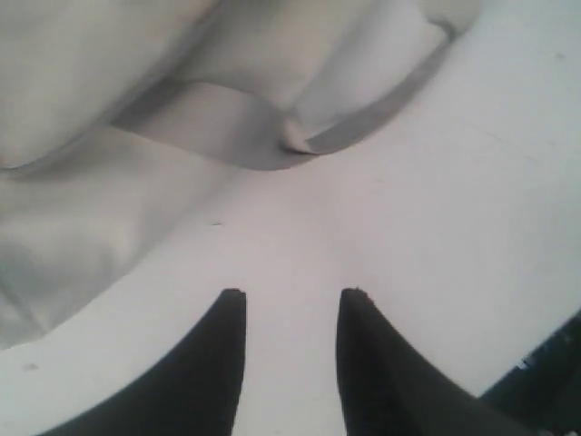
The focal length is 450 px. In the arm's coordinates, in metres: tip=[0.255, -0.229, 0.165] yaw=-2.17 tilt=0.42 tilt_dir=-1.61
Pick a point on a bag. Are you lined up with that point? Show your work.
Bag: pixel (83, 218)
Going straight down, the gripper lands at: (200, 217)
Gap right in the image ≈ -0.058 m
Gap up in the image ≈ 0.011 m
Image right, in the arm's axes = (cos(yaw), sin(yaw)) = (cos(-2.17), sin(-2.17)) = (-0.564, -0.826)
Image up, in the arm's axes = (-sin(yaw), cos(yaw)) = (0.826, -0.564)
Move = gap right * image right + gap up * image up = -0.058 * (-0.564, -0.826) + 0.011 * (0.826, -0.564) = (0.042, 0.042) m
New position = tip + move = (0.255, -0.229) + (0.042, 0.042) = (0.297, -0.187) m
Distance to move = sqrt(0.042^2 + 0.042^2) = 0.059 m
Lined up (within 0.02 m)? 0.059 >= 0.02, so no
